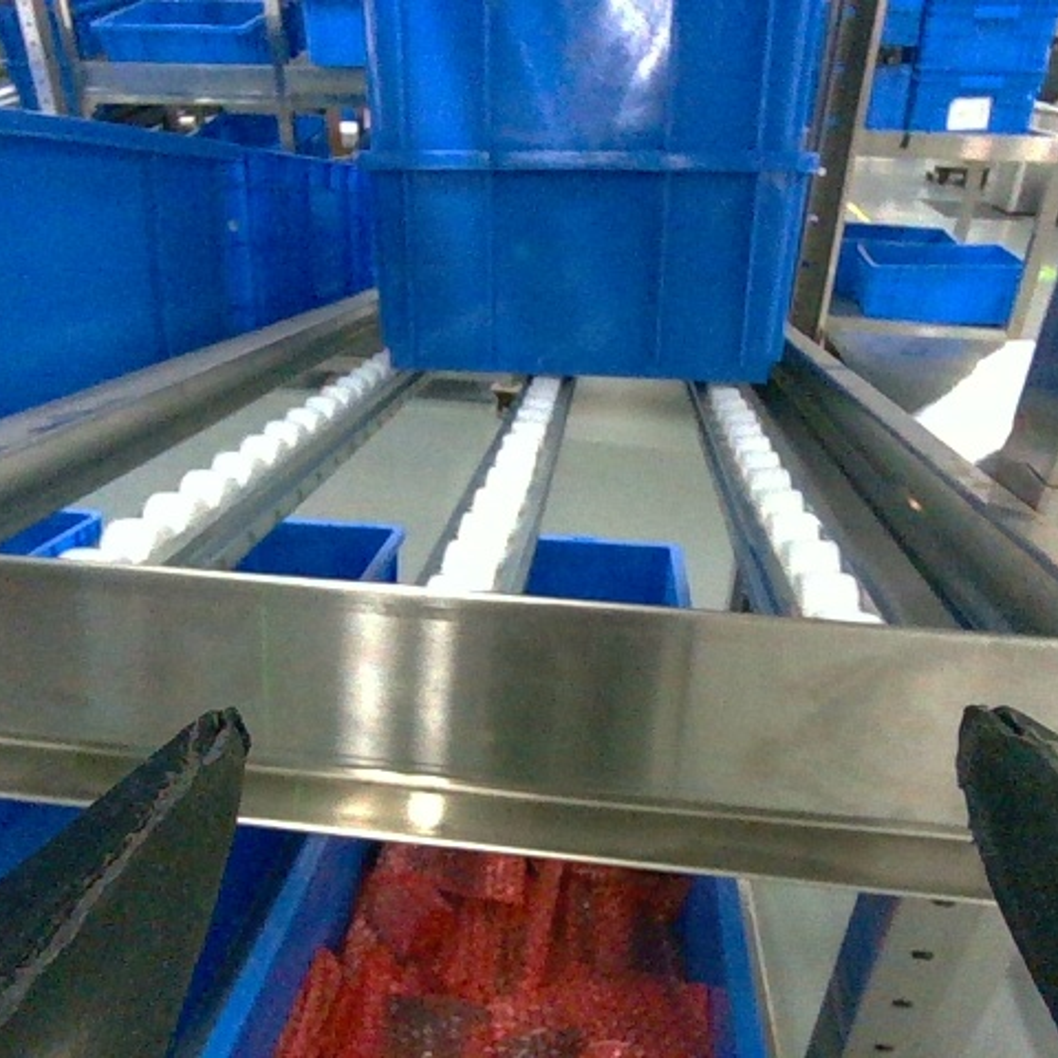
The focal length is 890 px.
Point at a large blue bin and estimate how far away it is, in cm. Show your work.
Location: (583, 219)
Edge pixels: (372, 179), (804, 191)
Size in the image = √((804 - 372)² + (191 - 179)²) = 432 px
True size ≈ 32.5 cm
Distance = focal length × true size / size in the image = 890 × 32.5 / 432 = 67.0 cm
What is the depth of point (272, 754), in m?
0.302
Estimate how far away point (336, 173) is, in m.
0.941
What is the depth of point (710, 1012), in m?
0.668
